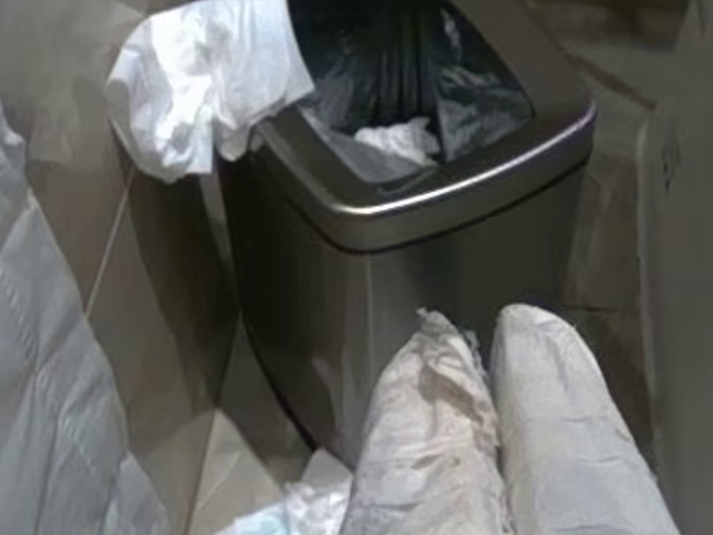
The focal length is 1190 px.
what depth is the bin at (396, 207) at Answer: 60.0 centimeters
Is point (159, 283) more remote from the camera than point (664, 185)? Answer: no
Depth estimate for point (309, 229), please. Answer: 62.5 centimeters
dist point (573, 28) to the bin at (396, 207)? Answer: 59.4 centimeters
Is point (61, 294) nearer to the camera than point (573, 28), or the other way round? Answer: point (61, 294)
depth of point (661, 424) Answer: 84.6 centimeters
